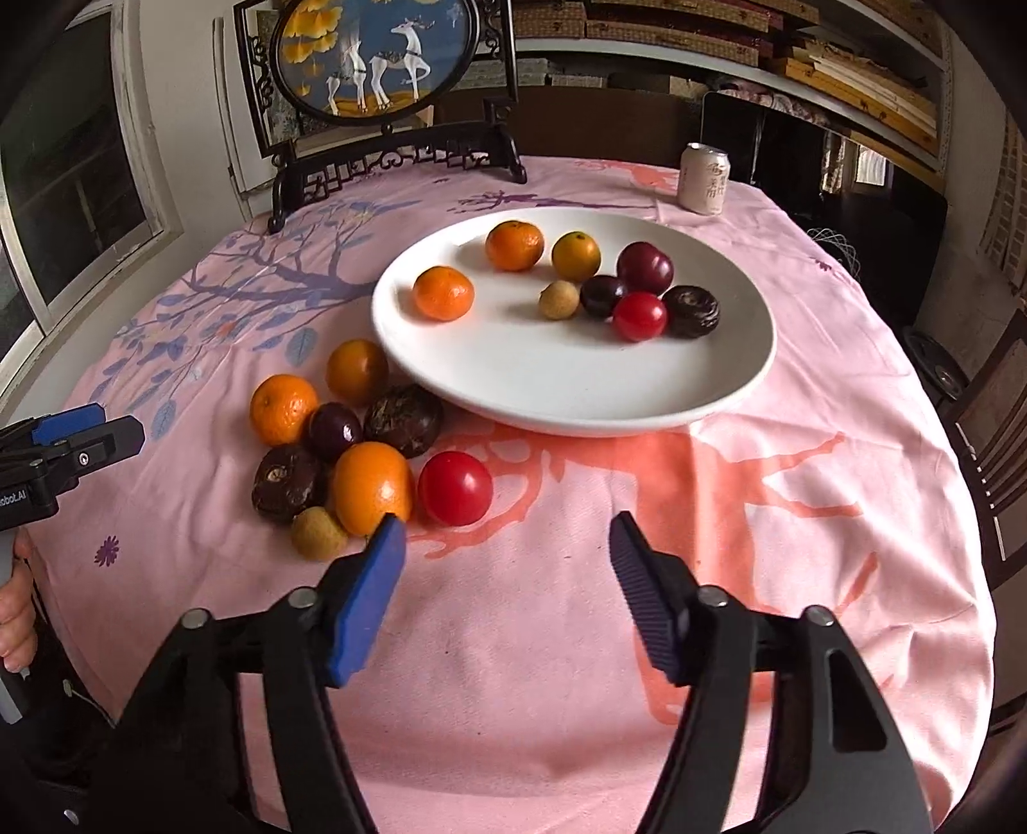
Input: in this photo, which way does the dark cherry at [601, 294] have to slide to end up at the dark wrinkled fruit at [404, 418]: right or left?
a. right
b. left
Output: b. left
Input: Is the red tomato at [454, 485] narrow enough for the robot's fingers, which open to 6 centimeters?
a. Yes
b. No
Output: a. Yes
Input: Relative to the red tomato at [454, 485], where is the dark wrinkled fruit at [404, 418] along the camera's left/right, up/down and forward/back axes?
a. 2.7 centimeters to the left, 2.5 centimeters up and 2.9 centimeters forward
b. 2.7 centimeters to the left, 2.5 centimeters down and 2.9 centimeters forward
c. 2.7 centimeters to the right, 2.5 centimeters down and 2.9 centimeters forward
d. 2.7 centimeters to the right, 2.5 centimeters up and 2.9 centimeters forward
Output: a. 2.7 centimeters to the left, 2.5 centimeters up and 2.9 centimeters forward
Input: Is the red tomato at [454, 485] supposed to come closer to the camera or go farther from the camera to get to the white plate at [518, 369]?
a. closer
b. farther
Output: b. farther
